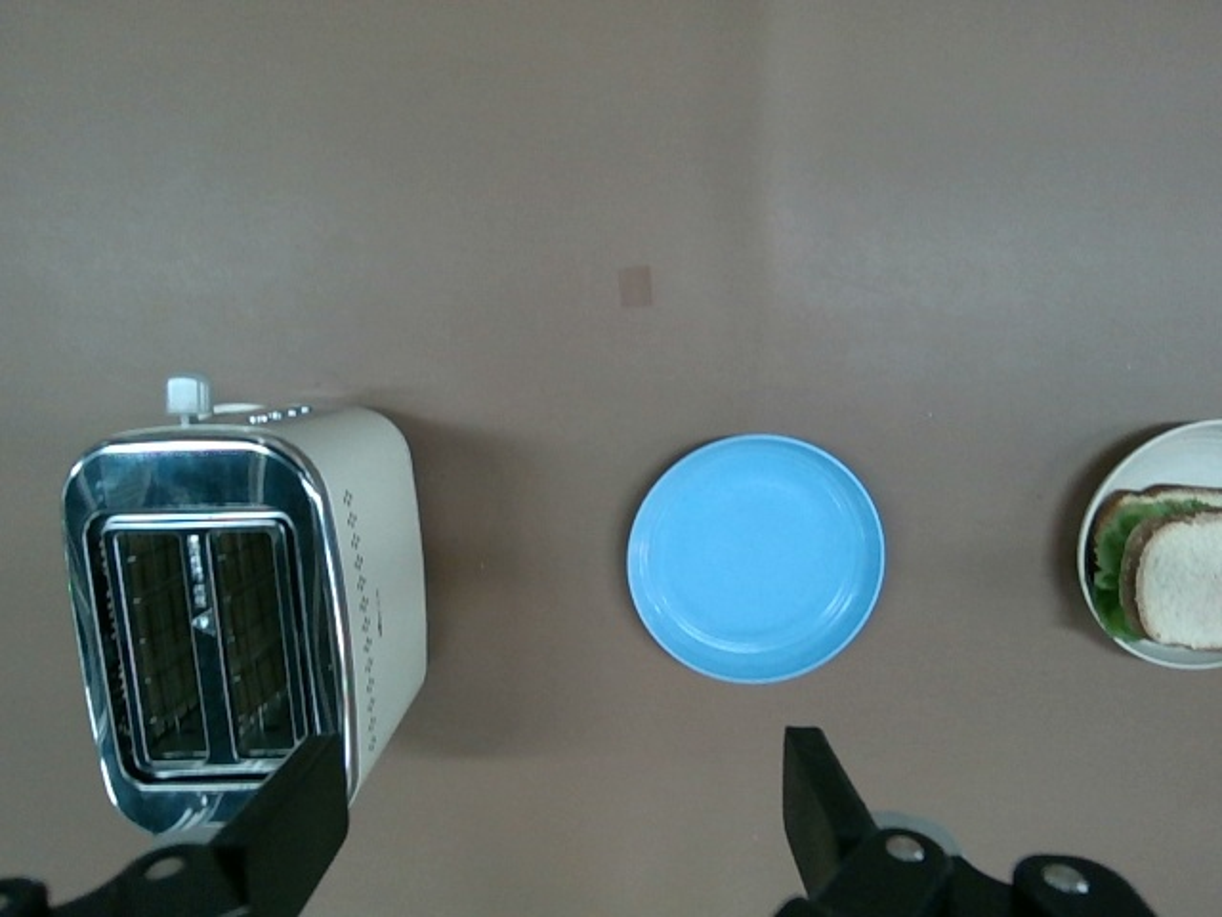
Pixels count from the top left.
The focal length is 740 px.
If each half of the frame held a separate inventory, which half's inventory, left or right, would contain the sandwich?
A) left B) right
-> B) right
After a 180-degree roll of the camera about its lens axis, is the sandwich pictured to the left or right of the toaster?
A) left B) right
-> A) left
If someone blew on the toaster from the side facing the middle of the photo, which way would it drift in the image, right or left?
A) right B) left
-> B) left
